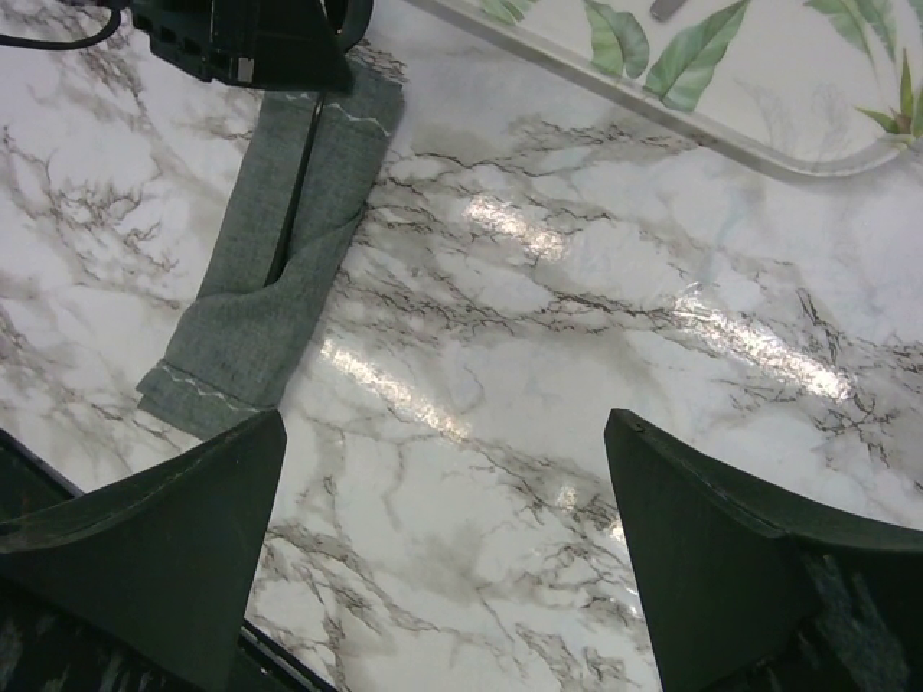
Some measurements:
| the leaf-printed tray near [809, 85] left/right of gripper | right |
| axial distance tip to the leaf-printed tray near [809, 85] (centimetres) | 20.0 |
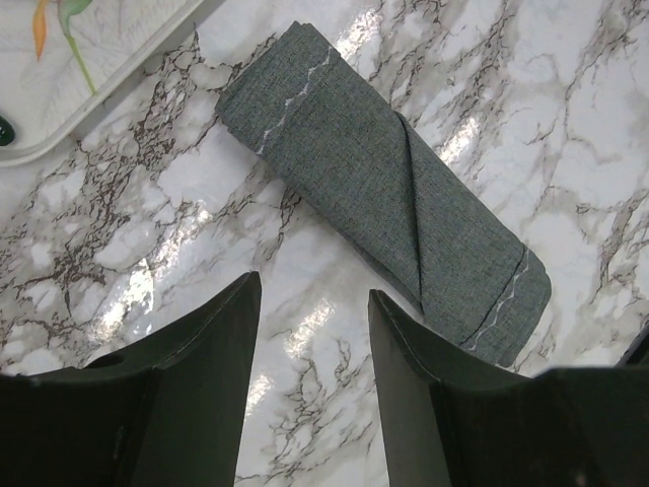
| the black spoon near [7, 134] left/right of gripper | left |
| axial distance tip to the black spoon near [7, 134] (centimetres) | 10.5 |
